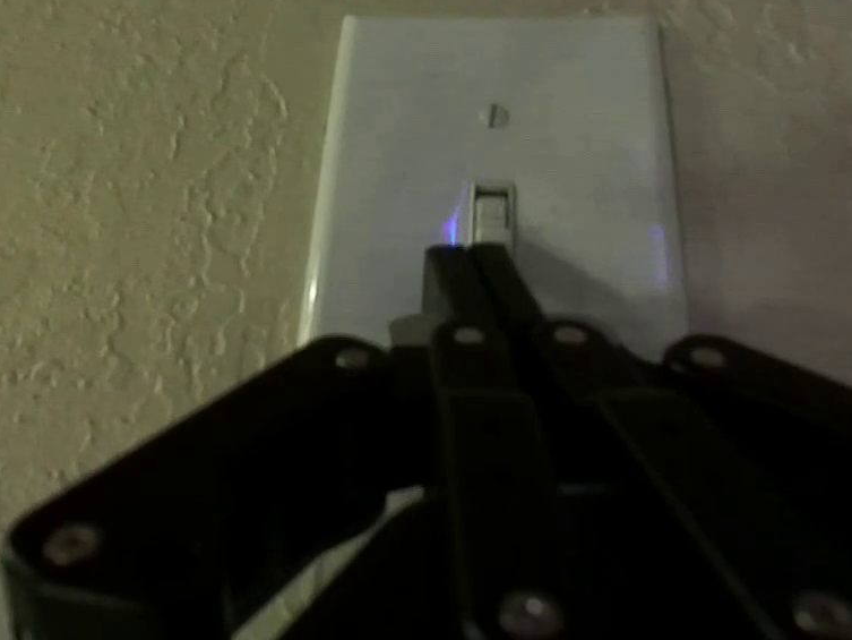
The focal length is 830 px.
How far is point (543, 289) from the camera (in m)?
0.183
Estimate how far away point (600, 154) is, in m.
0.195
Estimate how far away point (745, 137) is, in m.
0.195
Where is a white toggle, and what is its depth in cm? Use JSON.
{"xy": [492, 216], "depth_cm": 18.7}
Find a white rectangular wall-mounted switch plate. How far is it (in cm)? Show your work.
Pixel: (502, 151)
Endpoints: (321, 172), (676, 187)
Apparent size = √((676 - 321)² + (187 - 172)²) = 355 px
Physical size ≈ 8.2 cm
Depth = focal length × physical size / apparent size = 830 × 8.2 / 355 = 19.2 cm
